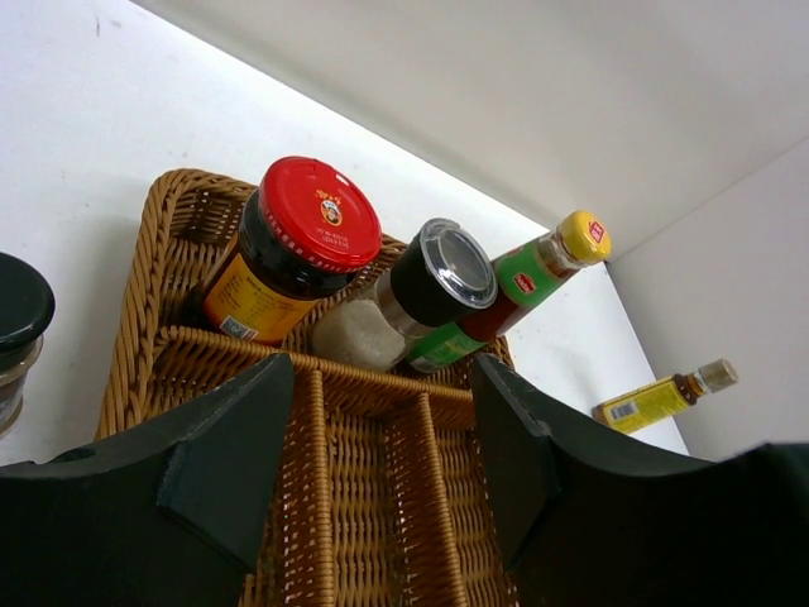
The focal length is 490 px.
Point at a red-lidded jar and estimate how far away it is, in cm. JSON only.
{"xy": [310, 230], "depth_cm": 22.3}
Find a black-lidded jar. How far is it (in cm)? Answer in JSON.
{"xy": [27, 300], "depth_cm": 17.2}
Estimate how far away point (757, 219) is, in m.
0.76
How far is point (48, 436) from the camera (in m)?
0.24
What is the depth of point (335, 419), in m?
0.34
